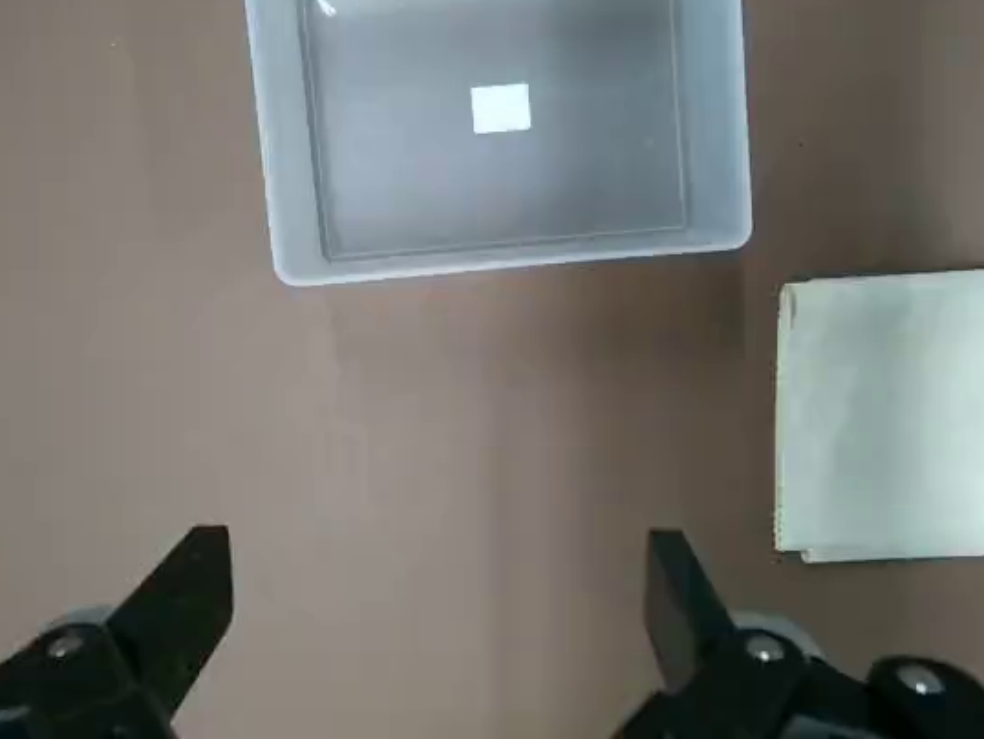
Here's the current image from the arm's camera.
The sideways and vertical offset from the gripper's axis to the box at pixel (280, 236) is one hundred thirty-three millimetres left and fifty-eight millimetres up.
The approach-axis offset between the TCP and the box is three hundred thirty-five millimetres.
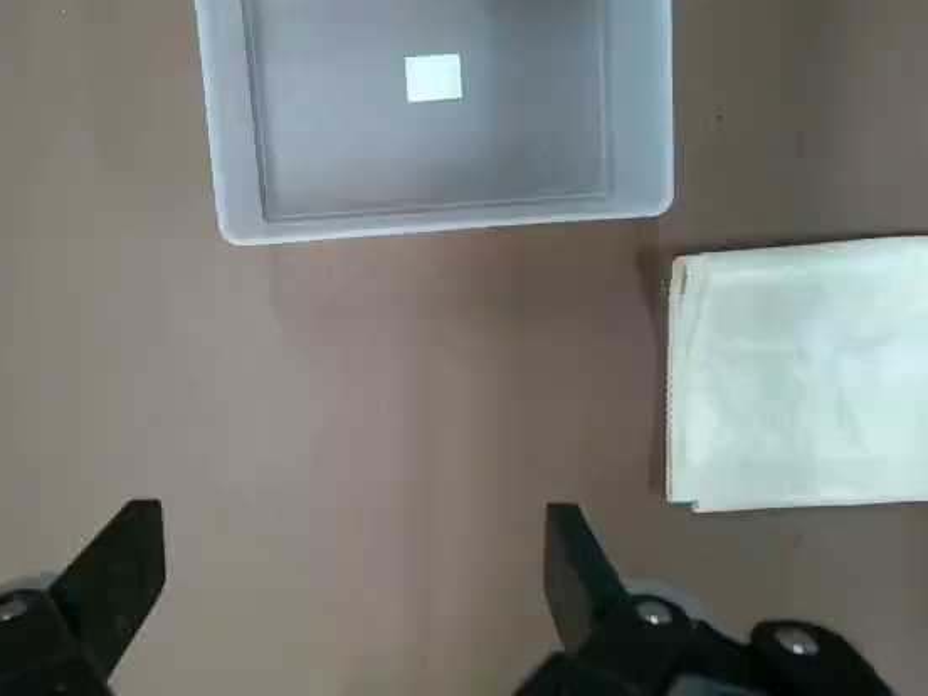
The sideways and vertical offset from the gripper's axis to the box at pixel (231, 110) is one hundred nineteen millimetres left and one hundred fifty-one millimetres up.
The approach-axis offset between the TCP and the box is three hundred fifty-two millimetres.
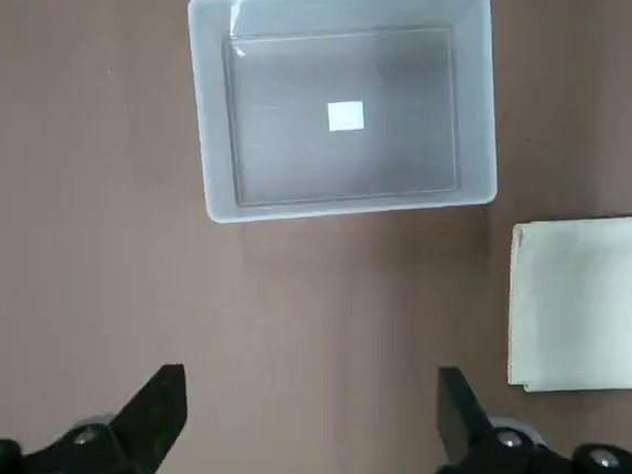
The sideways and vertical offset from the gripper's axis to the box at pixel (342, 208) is eight millimetres right and thirty-seven millimetres up.
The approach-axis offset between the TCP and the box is three hundred forty-two millimetres.
